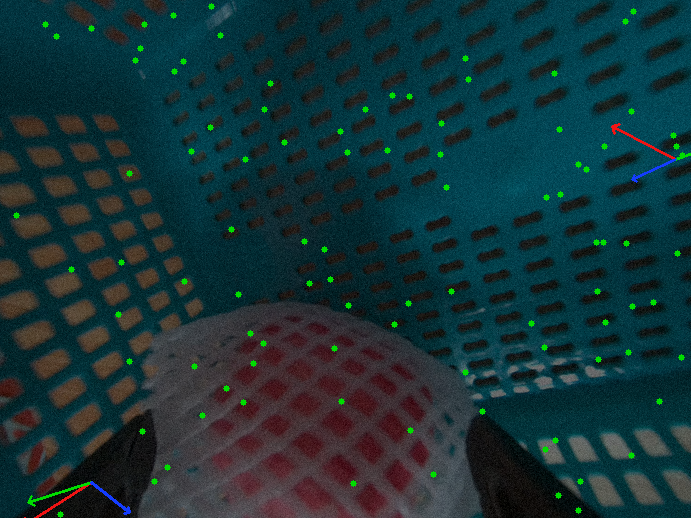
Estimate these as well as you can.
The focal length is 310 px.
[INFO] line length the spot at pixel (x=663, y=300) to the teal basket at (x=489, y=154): 8.1 cm.
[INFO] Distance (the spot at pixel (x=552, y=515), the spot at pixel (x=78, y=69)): 19.1 cm.
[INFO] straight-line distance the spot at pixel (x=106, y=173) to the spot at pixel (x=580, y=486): 21.7 cm.
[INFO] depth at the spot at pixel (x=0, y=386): 8.3 cm.
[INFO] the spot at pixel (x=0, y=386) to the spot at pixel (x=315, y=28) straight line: 15.1 cm.
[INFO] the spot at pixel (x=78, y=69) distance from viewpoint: 10.9 cm.
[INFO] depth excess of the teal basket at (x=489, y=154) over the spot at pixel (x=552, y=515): 5.2 cm.
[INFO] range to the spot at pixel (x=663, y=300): 12.7 cm.
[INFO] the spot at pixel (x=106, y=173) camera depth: 11.9 cm.
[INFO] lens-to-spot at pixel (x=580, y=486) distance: 12.8 cm.
